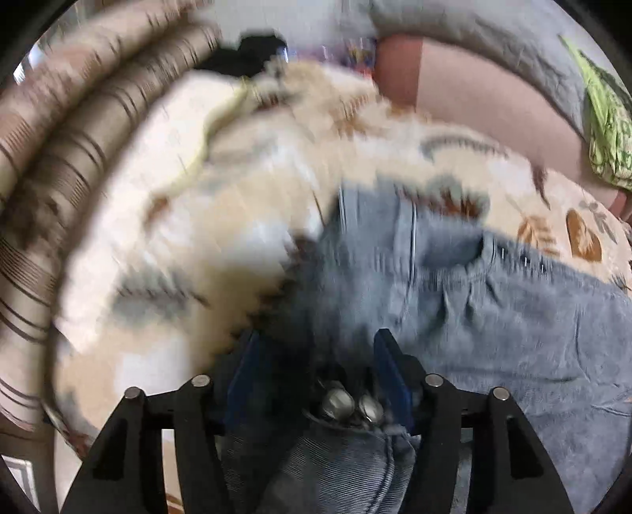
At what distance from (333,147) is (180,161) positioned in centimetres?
18.5

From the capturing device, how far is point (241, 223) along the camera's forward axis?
0.158 meters

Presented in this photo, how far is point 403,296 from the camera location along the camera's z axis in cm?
14.9

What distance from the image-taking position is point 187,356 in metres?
0.147

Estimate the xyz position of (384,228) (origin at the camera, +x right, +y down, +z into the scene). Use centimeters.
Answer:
(5.3, -3.3, 17.6)

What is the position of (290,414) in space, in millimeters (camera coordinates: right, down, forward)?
(-13, 76, 114)

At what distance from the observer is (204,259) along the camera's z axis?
5.96 inches

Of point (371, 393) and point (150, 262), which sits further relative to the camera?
point (150, 262)

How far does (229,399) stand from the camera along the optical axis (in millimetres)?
68

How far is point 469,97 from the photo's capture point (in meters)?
0.306

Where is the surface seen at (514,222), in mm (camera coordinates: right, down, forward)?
(234, -58, 208)

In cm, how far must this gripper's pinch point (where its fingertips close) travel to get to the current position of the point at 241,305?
5.0

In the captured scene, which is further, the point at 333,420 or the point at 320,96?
the point at 320,96

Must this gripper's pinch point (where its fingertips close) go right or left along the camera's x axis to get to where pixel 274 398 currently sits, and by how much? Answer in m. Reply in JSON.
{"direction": "left", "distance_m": 0.022}

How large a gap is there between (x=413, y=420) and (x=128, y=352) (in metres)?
0.201

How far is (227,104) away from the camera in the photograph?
10.29 inches

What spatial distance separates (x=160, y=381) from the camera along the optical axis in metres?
0.137

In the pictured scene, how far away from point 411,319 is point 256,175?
0.150 meters

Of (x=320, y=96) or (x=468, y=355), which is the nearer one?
(x=468, y=355)

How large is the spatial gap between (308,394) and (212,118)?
329 mm

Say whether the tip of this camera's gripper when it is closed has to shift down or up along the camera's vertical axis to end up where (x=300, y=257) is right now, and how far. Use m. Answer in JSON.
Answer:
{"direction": "up", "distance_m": 0.045}

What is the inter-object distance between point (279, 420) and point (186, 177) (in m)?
0.268

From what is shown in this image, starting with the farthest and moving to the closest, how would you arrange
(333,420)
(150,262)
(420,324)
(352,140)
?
(352,140) → (150,262) → (420,324) → (333,420)

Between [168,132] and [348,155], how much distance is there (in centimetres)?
23.8

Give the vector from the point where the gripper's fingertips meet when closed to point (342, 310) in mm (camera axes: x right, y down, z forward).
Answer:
(17, -12, 13)

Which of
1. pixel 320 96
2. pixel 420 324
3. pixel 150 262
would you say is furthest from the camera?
pixel 320 96

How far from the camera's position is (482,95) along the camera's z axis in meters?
0.288
